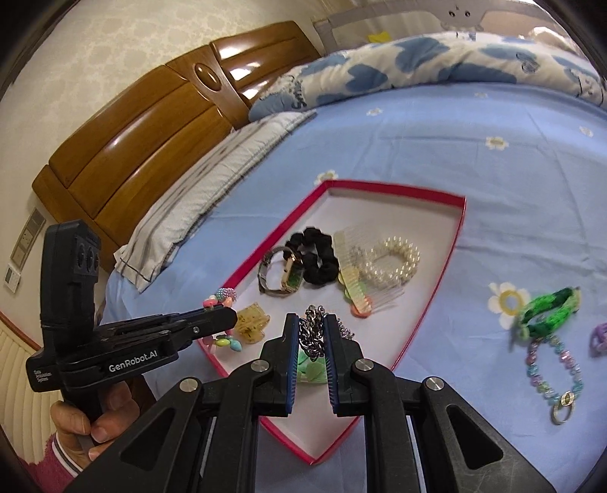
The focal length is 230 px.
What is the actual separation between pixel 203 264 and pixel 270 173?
26.5 centimetres

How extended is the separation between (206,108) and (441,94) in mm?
910

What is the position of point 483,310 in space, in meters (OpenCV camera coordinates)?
(0.147, 0.042, 0.153)

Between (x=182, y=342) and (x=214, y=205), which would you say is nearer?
(x=182, y=342)

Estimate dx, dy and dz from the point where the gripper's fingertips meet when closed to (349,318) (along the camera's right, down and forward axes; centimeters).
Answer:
(3.7, 1.7, 7.9)

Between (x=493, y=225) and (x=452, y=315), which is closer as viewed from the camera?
(x=452, y=315)

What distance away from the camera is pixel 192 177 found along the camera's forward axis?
64.9 centimetres

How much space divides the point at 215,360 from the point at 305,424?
0.369 feet

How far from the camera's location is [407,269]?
7.99 inches

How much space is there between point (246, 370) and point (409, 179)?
0.318m

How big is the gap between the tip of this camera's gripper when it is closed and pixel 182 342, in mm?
88

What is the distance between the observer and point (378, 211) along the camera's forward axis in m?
0.284

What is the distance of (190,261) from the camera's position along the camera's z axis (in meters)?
0.417

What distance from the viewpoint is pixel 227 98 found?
33.42 inches

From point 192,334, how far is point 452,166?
1.226 ft

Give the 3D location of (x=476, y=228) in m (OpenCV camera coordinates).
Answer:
(0.182, -0.035, 0.204)

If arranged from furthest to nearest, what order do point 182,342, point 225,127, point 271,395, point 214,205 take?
point 225,127 → point 214,205 → point 182,342 → point 271,395

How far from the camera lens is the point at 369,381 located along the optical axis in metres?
0.067

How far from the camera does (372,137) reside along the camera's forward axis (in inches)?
16.55

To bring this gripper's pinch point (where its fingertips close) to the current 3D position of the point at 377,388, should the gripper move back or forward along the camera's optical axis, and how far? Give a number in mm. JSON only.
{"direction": "back", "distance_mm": 67}

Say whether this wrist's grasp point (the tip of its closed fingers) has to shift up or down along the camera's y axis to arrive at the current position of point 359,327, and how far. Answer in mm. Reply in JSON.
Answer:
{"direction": "down", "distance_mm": 23}

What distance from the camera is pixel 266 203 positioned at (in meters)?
0.425

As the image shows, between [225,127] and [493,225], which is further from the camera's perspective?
[225,127]

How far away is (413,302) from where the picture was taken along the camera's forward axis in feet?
0.621

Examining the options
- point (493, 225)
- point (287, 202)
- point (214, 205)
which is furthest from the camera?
point (214, 205)

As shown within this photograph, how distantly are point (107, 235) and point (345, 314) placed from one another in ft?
2.895

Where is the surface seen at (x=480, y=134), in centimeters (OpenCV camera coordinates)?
(30.8, -22.5, 28.8)
